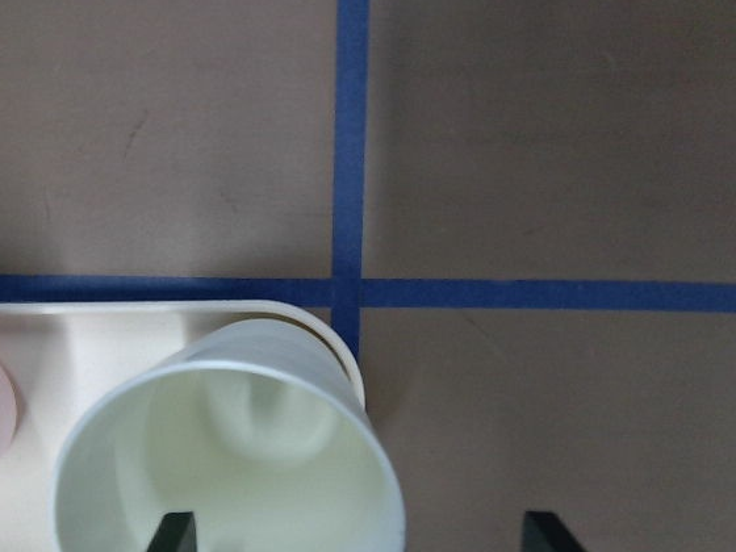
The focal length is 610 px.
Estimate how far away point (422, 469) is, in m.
0.22
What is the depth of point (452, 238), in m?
0.20
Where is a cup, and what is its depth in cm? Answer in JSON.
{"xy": [246, 434], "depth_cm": 21.6}
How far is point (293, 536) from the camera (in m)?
0.18
